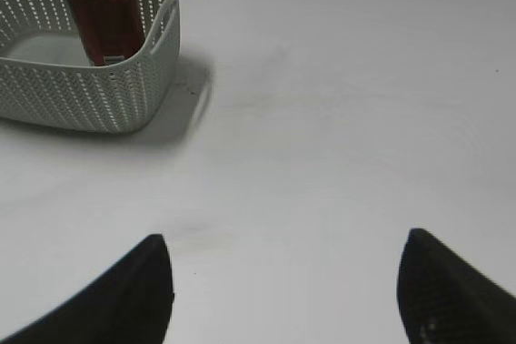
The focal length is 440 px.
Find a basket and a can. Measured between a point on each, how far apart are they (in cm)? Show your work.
Basket: pixel (101, 92), depth ≈ 34.7 cm
Can: pixel (106, 15), depth ≈ 35.7 cm
Gap in the image plane ≈ 6.2 cm
Depth gap = 35.7 - 34.7 = 1.0 cm
Distance = √(gap in the image plane² + depth gap²) = √(6.2² + 1.0²) = 6.3 cm
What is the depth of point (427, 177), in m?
0.40
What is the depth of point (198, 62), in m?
0.47
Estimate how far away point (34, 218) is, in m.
0.36
